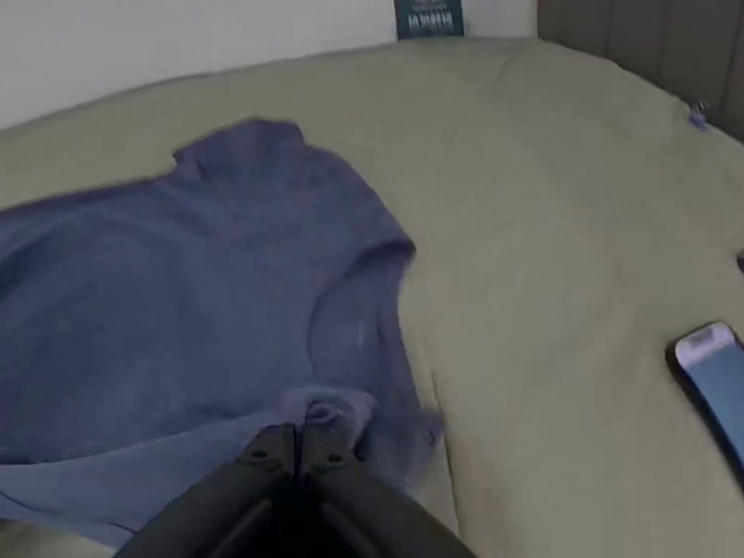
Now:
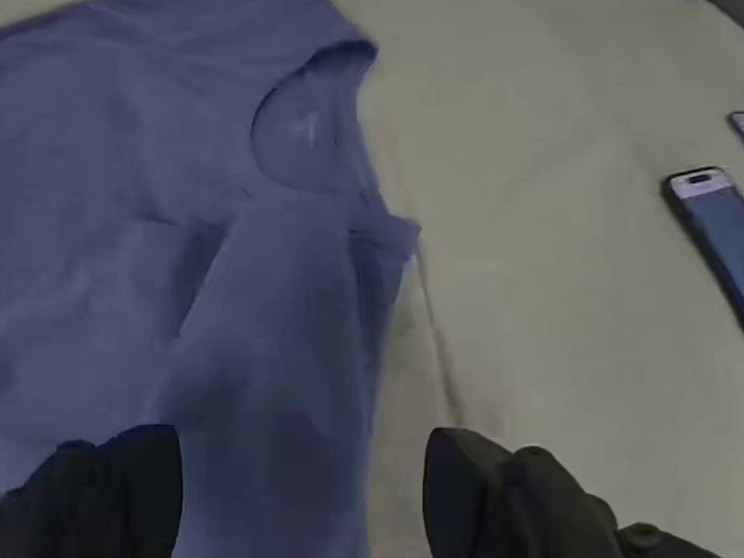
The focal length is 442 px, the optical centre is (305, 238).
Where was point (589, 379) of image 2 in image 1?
[586, 539]
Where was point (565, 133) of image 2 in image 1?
[580, 317]
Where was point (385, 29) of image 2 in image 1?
[422, 216]
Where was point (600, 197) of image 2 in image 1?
[607, 377]
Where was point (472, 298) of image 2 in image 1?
[491, 482]
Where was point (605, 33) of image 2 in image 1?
[621, 194]
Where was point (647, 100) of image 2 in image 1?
[658, 263]
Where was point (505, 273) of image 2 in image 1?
[520, 458]
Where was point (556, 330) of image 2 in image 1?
[560, 503]
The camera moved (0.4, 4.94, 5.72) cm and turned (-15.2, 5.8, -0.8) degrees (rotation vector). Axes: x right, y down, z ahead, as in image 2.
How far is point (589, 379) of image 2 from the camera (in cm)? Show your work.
Same point in image 1: (586, 539)
Lens distortion: too large to triangulate
Depth by eye ≈ 16.3 cm
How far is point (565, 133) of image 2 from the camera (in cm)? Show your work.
Same point in image 1: (580, 317)
Lens distortion: too large to triangulate
Depth by eye ≈ 24.9 cm
